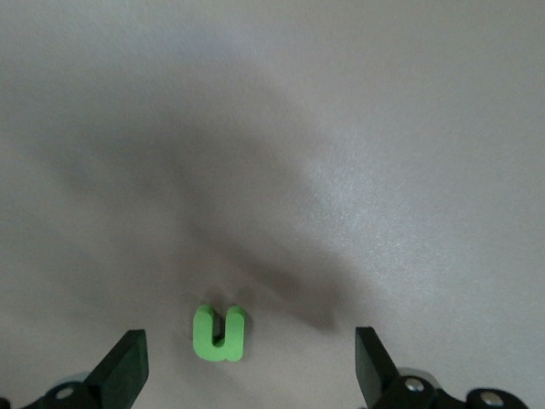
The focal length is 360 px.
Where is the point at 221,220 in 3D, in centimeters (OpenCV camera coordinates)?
(-2.4, 0.7, 16.6)

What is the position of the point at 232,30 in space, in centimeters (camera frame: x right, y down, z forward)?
(-1.8, -7.8, 15.7)

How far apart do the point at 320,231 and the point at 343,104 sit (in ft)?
0.194

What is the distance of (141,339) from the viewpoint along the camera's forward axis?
0.471ft

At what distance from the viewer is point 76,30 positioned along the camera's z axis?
15.7 cm

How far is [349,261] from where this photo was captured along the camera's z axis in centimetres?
16.8

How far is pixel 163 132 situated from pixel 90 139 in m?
0.034

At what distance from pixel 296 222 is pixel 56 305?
0.399 ft

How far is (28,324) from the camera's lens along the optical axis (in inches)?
6.68

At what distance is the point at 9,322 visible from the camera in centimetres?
16.9

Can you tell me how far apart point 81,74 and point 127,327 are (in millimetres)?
119

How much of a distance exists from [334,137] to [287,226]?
46 millimetres

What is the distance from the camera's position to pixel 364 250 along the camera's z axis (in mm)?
168

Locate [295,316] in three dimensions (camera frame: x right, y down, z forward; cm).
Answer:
(1.1, 5.4, 17.1)

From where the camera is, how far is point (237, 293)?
169 mm

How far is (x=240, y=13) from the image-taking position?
157 mm

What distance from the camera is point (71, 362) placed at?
0.564 feet
